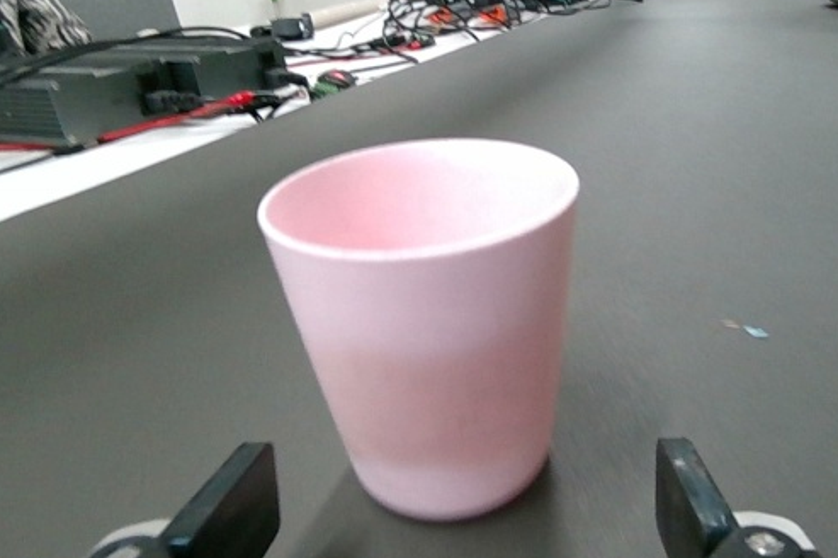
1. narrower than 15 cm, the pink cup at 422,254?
yes
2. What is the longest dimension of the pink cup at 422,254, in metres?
0.100 m
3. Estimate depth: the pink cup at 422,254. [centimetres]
12.1 cm
